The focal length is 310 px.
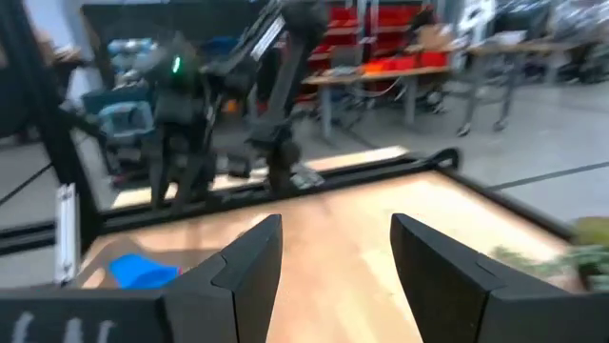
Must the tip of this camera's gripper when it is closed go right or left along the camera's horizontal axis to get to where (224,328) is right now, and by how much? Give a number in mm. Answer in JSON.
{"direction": "left", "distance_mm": 25}

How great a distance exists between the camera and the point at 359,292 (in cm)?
39.4

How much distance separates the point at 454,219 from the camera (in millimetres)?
529

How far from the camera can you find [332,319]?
359 millimetres

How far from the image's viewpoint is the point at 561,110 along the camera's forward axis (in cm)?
389.8

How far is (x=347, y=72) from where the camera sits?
129.69 inches

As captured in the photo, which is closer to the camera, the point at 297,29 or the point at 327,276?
the point at 327,276

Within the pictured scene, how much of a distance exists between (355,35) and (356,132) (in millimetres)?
1459

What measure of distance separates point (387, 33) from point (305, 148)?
2170 mm

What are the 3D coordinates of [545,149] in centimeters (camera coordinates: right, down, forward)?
(222.2, -22.1, 281.4)

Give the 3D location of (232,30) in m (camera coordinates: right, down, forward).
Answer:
(-0.883, -1.713, 3.694)

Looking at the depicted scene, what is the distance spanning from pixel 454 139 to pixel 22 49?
11.091 feet

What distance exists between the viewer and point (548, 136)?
3.077 m

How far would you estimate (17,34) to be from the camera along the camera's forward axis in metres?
0.409

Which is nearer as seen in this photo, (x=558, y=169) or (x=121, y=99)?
(x=121, y=99)

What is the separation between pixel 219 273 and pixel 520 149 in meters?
3.432

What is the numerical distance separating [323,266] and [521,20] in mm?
4809

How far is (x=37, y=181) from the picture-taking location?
2.966m

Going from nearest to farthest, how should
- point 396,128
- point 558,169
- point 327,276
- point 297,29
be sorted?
point 327,276, point 297,29, point 558,169, point 396,128

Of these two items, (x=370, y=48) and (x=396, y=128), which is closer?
(x=396, y=128)

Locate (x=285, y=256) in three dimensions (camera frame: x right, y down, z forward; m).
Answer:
(-0.030, 0.127, 0.468)

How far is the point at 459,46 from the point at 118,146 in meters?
3.477

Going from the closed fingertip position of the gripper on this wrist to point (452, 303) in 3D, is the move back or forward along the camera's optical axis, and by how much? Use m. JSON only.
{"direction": "back", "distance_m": 0.041}

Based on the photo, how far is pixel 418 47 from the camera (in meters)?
3.348

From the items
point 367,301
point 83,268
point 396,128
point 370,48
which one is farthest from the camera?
point 370,48

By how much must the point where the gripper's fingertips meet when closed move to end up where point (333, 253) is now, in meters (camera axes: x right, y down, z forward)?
(0.032, 0.105, 0.359)

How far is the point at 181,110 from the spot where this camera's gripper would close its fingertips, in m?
0.331
